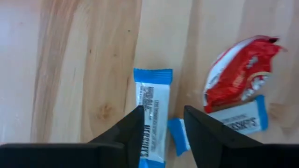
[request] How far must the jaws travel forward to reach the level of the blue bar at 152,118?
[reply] Measured along the approach axis, the fingertips are short of the blue bar at 152,118 by 16 millimetres.
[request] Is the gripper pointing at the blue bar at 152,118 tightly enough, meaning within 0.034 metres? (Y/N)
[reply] Y
